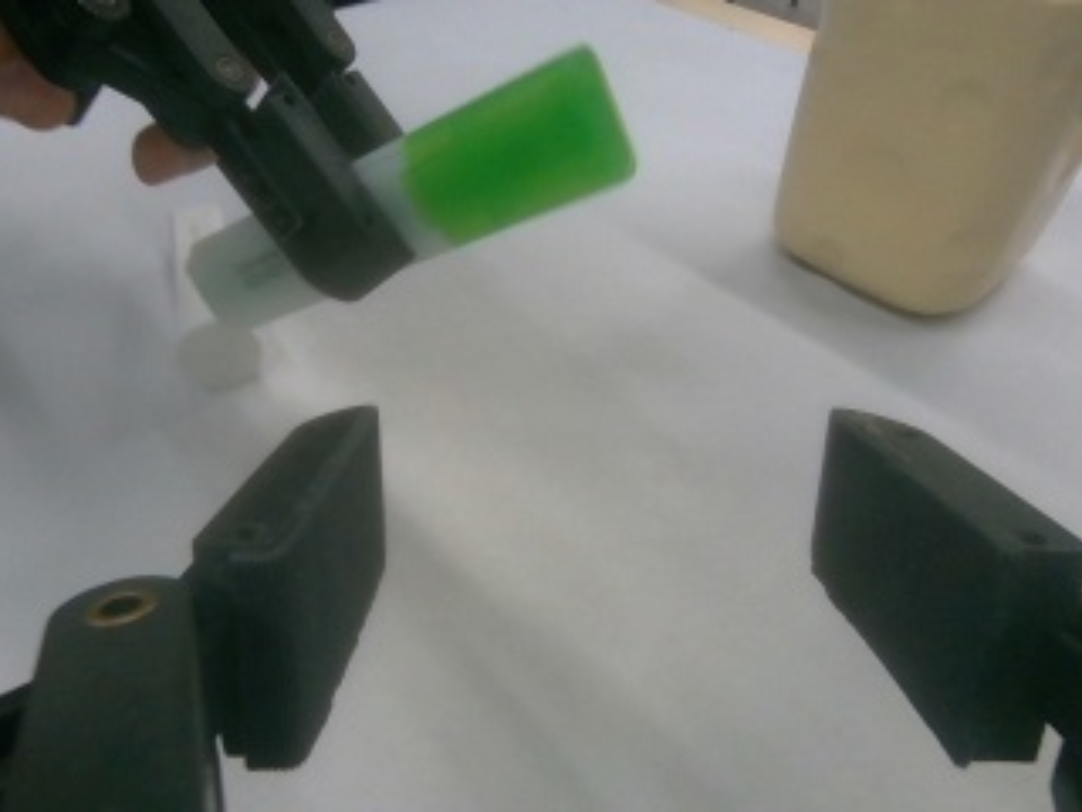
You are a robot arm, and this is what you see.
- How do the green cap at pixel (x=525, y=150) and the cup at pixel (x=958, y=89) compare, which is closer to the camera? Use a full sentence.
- When the green cap at pixel (x=525, y=150) and the cup at pixel (x=958, y=89) are compared by distance to the camera, the closer is the green cap.
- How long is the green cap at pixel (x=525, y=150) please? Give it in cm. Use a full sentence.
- The longest measurement of the green cap at pixel (x=525, y=150) is around 4.4 cm.
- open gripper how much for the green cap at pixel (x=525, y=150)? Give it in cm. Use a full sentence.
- From the image, the width of the green cap at pixel (x=525, y=150) is estimated at 2.3 cm.
